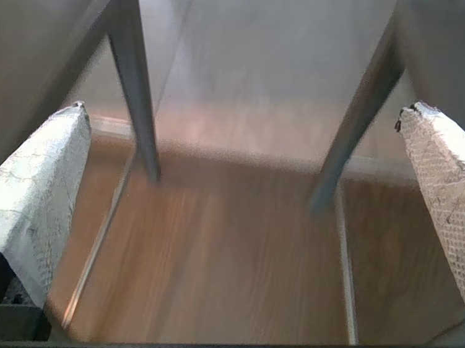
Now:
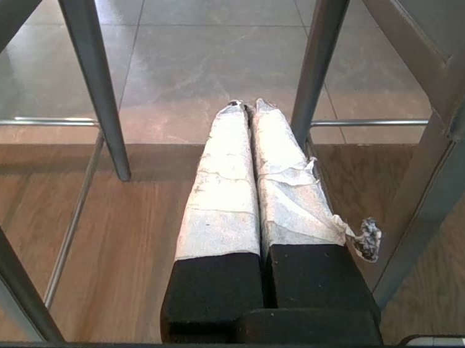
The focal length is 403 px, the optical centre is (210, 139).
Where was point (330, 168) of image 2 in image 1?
[358, 203]
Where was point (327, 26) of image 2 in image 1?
[379, 83]
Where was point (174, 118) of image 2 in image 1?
[210, 121]
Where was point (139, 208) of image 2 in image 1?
[165, 214]
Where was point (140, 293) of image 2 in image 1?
[155, 300]
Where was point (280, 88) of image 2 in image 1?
[323, 100]
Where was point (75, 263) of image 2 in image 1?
[100, 260]
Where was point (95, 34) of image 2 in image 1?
[140, 69]
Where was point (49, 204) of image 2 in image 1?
[81, 197]
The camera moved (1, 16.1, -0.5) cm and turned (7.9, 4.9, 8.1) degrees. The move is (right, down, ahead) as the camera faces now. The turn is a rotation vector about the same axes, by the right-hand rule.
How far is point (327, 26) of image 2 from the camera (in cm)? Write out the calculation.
Same point in image 1: (379, 83)
Lens distortion: small
Corrected for the turn = (379, 83) rotated by (-7.9, -4.9, -8.1) degrees = (333, 120)
Parallax in y = 120 - 26 = 94 px
Pixels from centre = 120 - 139 = -19 px
Depth = (focal length * move down - pixels from centre * move ahead) / parallax = (403 * 16.1 - (-19) * (-0.5)) / 94 = (6488.3 - 9.5) / 94 = 6478.8 / 94 = 68.9 cm
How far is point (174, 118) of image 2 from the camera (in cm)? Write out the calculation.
Same point in image 1: (210, 121)
Lens distortion: small
Corrected for the turn = (210, 121) rotated by (-7.9, -4.9, -8.1) degrees = (177, 179)
Parallax in y = 179 - 118 = 61 px
Pixels from centre = 179 - 139 = 40 px
Depth = (focal length * move down - pixels from centre * move ahead) / parallax = (403 * 16.1 - 40 * (-0.5)) / 61 = (6488.3 - (-20)) / 61 = 6508.3 / 61 = 106.7 cm
